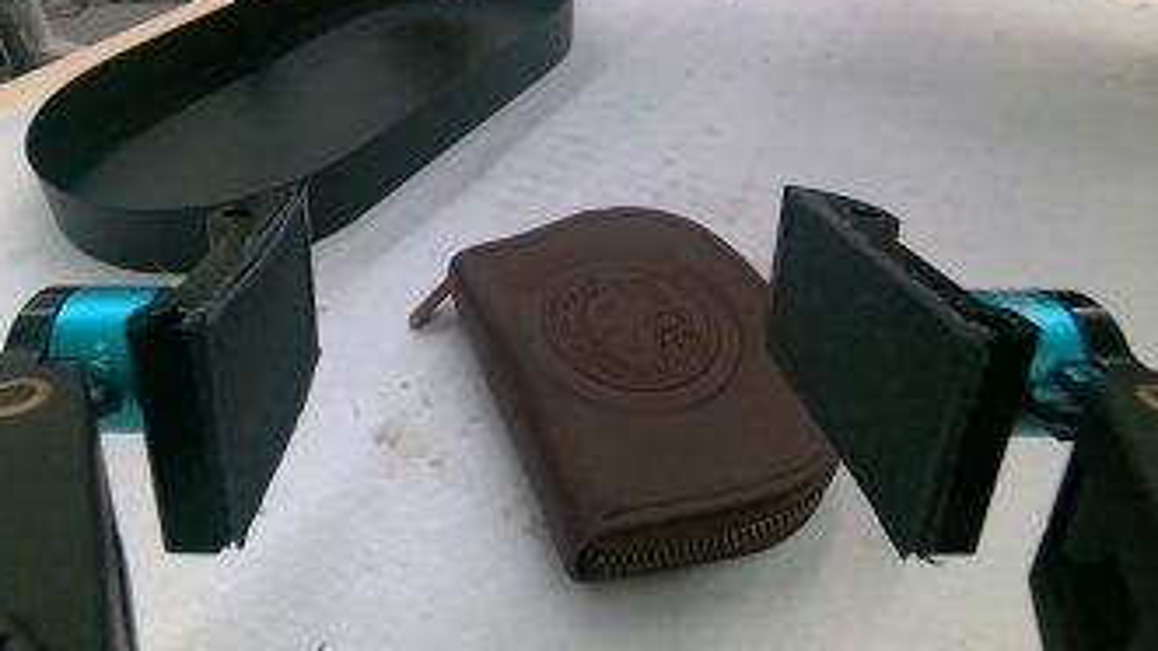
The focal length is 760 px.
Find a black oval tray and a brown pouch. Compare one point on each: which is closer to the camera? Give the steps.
Black oval tray: at (320, 85), depth ≈ 38.7 cm
Brown pouch: at (613, 302), depth ≈ 21.8 cm
Depths: 21.8 < 38.7
Closer: brown pouch
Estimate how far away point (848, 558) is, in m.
0.185
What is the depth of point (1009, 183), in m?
0.298
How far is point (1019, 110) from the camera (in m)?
0.340
